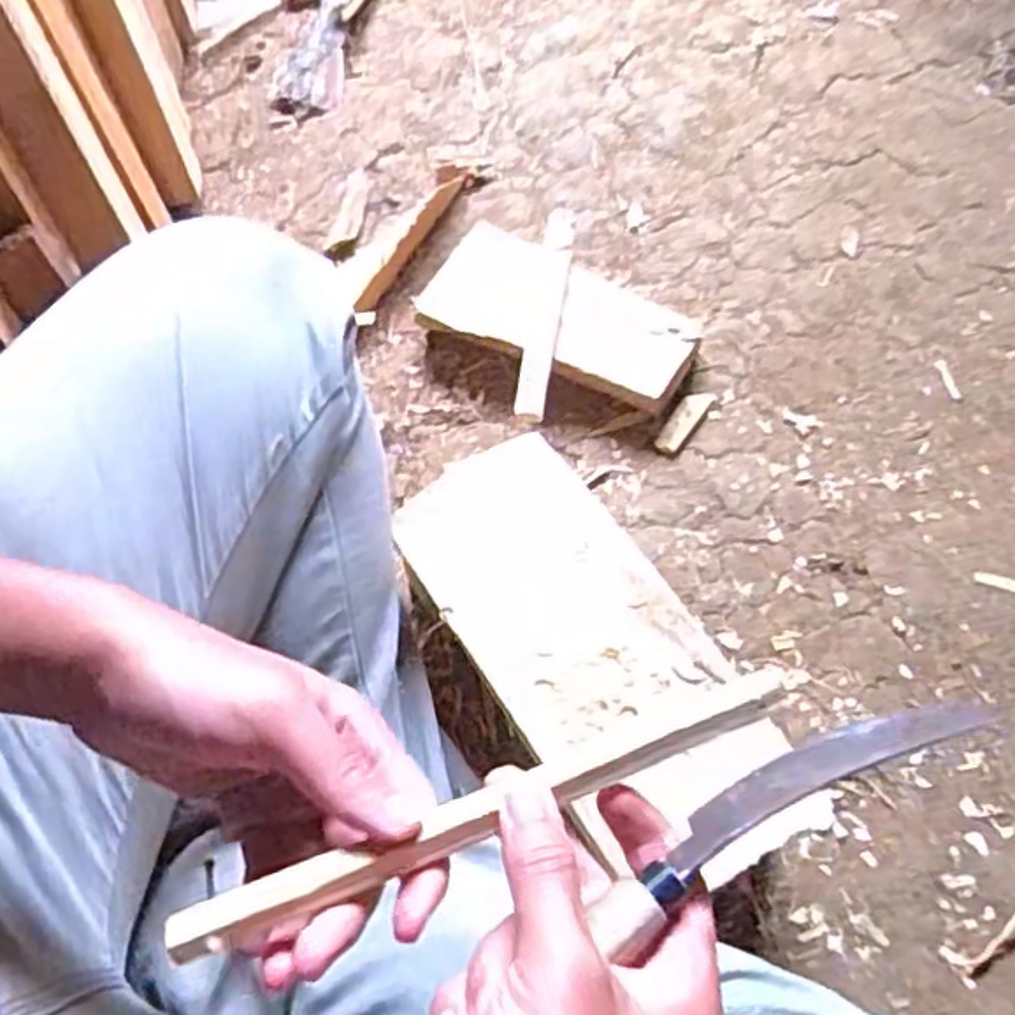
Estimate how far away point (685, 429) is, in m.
0.740
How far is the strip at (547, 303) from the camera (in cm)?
73.0
